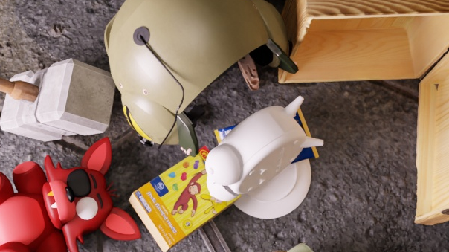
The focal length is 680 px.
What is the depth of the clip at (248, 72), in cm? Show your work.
Endpoints: (243, 56), (257, 90)
Actual size ≈ 5.7 cm
Size in the image = √((257 − 243)² + (90 − 56)²) = 37 px
Depth = focal length × actual size / size in the image = 680 × 5.7 / 37 = 104.8 cm
